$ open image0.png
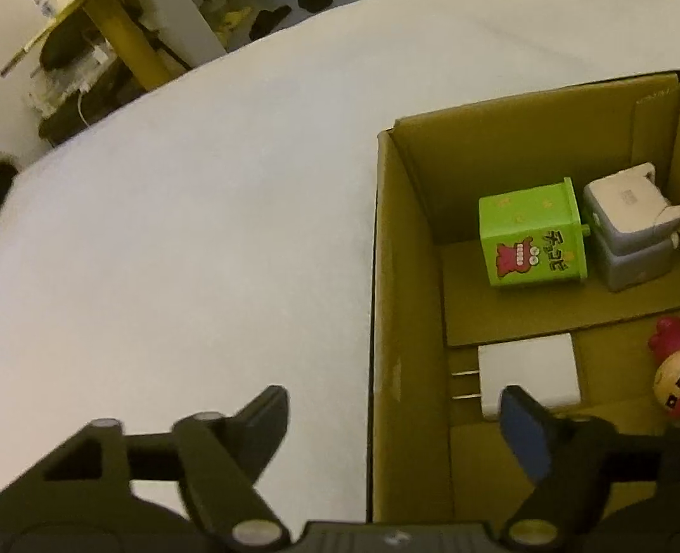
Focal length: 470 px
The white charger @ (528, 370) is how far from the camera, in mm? About 198 mm
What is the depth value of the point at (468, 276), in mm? About 255 mm
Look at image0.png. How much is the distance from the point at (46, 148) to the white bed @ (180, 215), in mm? About 1358 mm
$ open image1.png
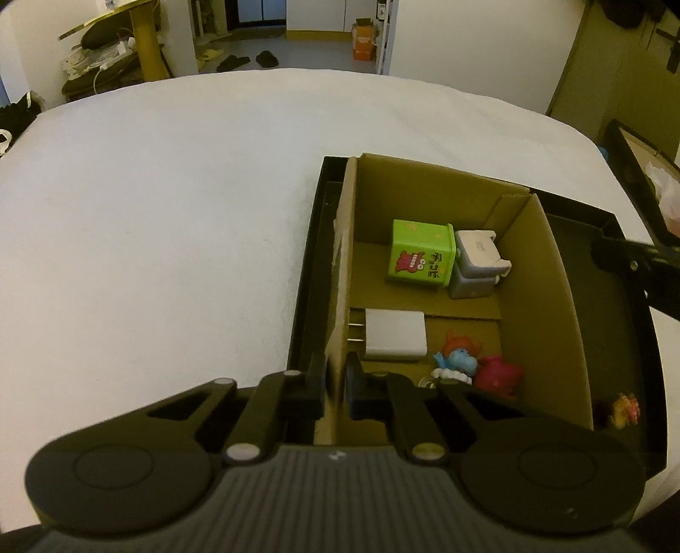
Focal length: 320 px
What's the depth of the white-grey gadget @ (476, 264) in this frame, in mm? About 225 mm
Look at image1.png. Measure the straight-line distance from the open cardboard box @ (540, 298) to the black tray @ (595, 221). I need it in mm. About 268 mm
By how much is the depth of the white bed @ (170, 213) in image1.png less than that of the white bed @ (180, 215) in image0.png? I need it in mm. 142 mm
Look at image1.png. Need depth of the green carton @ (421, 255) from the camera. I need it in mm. About 225 mm
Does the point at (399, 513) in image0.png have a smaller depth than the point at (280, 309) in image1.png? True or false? True
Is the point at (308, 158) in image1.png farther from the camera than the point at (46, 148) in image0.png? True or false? False
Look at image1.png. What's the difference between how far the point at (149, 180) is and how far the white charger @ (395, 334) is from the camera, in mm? About 126 mm
